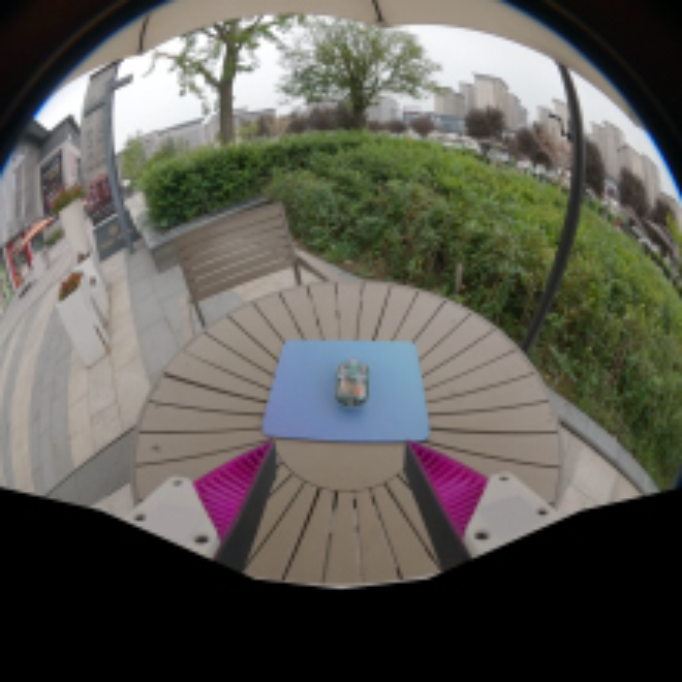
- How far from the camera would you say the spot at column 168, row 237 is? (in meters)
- ~2.41 metres
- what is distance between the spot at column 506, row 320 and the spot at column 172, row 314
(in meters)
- ~2.46 metres
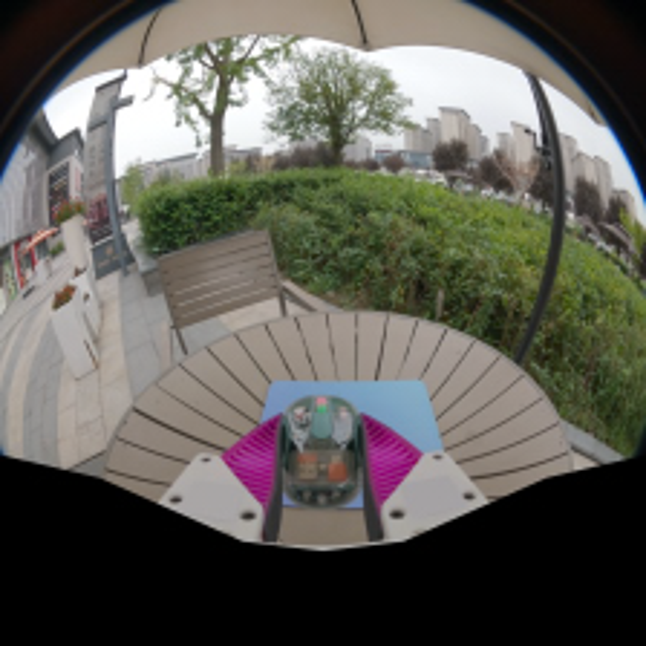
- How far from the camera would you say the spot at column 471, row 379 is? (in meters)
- ~0.40 metres
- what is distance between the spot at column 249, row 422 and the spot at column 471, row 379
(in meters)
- ~0.39 metres
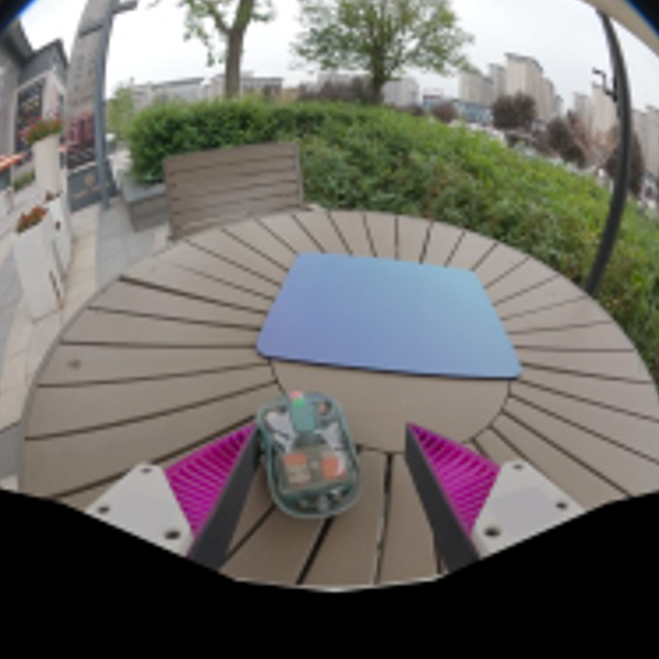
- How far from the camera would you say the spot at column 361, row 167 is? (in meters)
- ~2.18 metres
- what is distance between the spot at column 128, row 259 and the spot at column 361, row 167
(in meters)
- ~2.00 metres
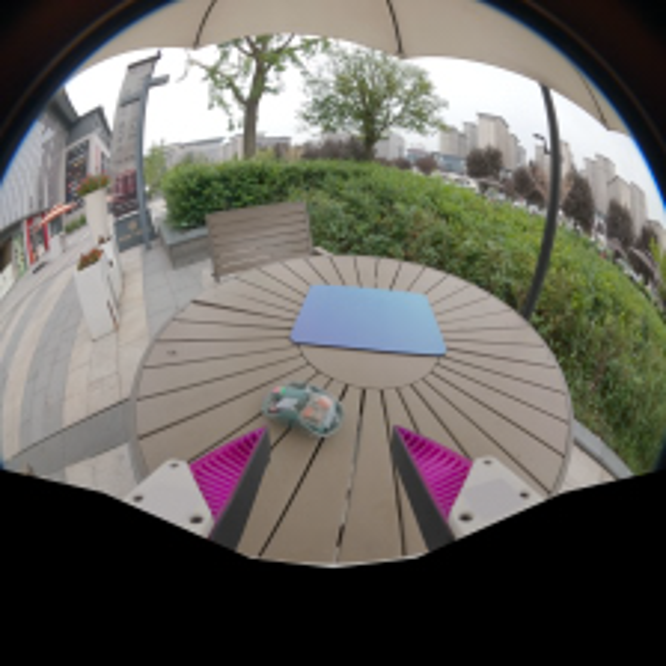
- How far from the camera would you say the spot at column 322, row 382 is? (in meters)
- ~0.35 metres
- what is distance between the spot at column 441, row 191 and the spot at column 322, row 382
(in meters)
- ~2.96 metres
